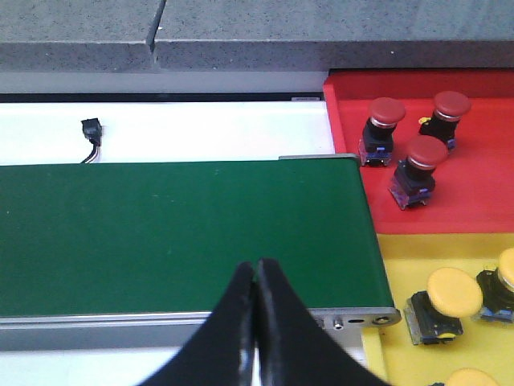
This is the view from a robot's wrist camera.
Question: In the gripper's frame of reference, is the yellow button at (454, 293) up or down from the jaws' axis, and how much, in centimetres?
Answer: 10.2 centimetres down

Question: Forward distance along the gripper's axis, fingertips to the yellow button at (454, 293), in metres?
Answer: 0.143 metres

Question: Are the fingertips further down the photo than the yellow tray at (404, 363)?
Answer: No

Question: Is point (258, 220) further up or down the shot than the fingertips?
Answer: Up

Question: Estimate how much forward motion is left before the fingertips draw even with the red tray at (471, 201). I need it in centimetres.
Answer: 29.8 centimetres

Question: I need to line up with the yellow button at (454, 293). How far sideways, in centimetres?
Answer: 13.9 centimetres to the right

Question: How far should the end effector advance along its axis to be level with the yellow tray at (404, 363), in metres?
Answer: 0.157 metres

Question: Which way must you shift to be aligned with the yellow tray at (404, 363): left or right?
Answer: Right

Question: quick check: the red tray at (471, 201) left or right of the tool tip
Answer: Right

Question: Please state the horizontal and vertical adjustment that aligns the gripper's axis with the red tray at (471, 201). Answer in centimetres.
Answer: 22.8 centimetres to the right, then 9.7 centimetres down

